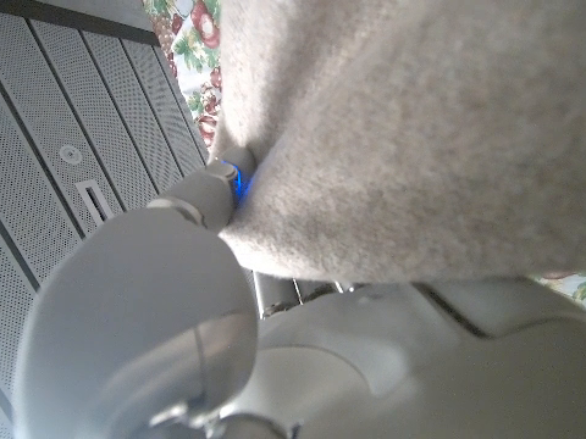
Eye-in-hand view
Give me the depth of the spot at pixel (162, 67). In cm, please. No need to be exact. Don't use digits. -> One hundred sixty centimetres
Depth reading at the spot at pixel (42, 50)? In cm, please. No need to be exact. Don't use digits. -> One hundred ten centimetres
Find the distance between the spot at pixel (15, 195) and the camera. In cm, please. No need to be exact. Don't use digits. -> Ninety-two centimetres
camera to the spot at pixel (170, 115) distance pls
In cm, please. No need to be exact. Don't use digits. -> One hundred fifty-six centimetres
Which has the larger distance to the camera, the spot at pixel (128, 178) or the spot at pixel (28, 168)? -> The spot at pixel (128, 178)
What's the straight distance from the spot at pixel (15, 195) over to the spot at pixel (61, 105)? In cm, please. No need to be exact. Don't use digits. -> Forty-one centimetres
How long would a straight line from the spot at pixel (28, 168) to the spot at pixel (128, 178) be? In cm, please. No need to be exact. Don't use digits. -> Thirty-six centimetres
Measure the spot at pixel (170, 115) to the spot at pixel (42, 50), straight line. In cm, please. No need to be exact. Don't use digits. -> Fifty-seven centimetres
